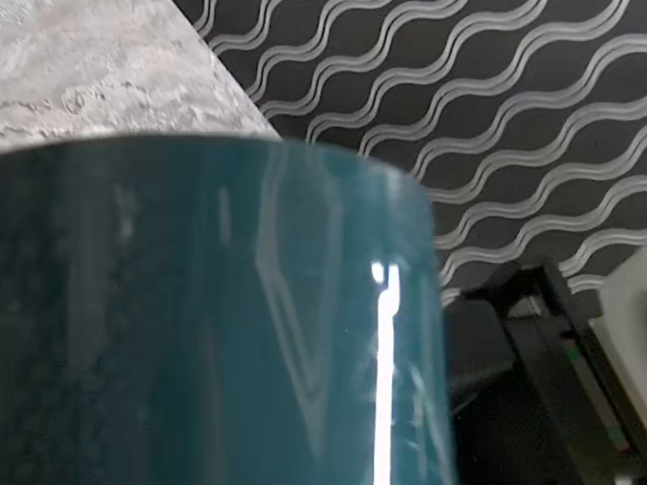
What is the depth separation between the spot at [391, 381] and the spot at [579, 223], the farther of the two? approximately 633 millimeters
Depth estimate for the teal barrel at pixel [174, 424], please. approximately 56 millimeters
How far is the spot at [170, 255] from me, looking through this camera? approximately 58 millimeters
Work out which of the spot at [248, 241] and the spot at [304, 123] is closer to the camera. the spot at [248, 241]
